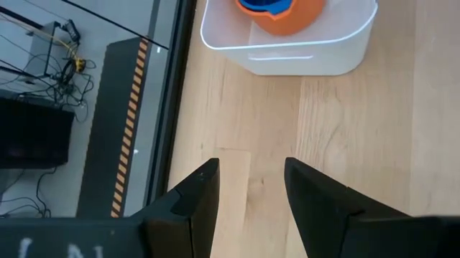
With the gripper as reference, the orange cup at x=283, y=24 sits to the right.
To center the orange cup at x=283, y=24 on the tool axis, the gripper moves 4 cm to the right and 8 cm up.
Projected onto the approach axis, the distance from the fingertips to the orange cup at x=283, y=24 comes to 15 cm.
